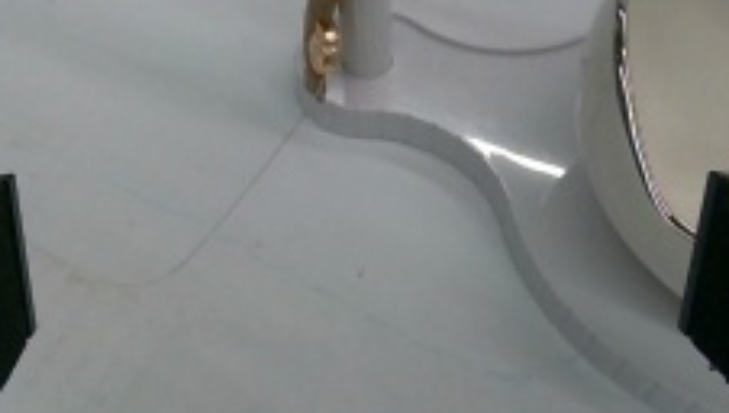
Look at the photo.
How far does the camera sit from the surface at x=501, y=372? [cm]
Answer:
Depth: 22.2 cm.
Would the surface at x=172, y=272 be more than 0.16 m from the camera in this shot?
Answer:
Yep
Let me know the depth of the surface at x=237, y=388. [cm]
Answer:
Around 22.0 cm.
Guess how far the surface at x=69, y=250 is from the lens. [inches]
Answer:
The depth is 9.8 in.
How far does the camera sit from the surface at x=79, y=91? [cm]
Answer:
29.2 cm, roughly.
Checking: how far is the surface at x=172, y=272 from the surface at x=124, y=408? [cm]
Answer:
About 4.9 cm.
